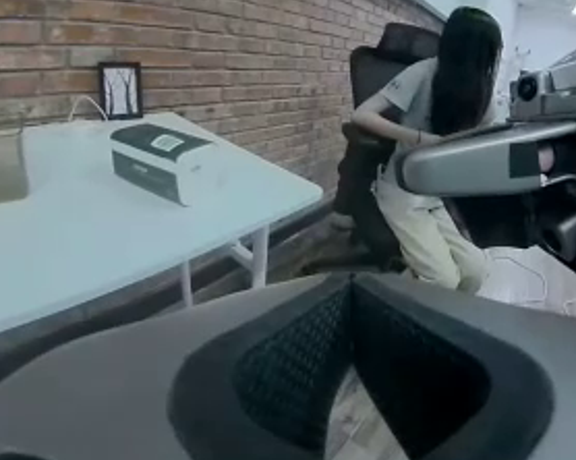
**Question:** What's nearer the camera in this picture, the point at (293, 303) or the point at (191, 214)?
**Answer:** point at (293, 303)

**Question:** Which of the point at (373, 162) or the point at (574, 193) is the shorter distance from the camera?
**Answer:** point at (574, 193)

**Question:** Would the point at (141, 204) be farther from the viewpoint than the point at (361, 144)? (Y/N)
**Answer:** N.

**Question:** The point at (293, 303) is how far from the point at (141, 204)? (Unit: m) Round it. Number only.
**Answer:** 0.42

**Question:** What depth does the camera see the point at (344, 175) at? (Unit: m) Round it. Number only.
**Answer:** 1.27

